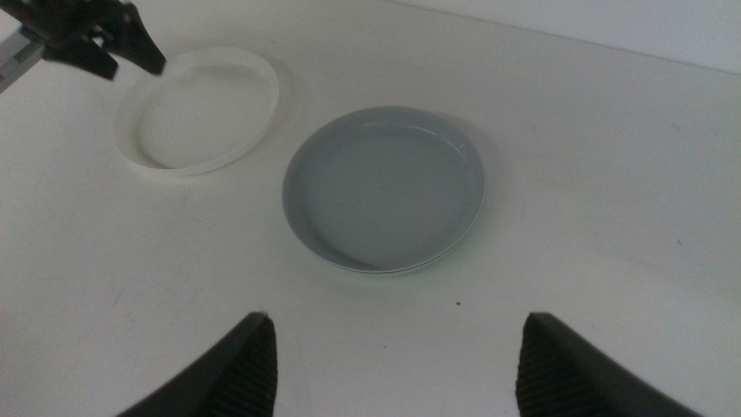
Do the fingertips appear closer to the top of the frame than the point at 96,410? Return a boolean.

True

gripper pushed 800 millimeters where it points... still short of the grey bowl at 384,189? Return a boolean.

False

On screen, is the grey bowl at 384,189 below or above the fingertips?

Above

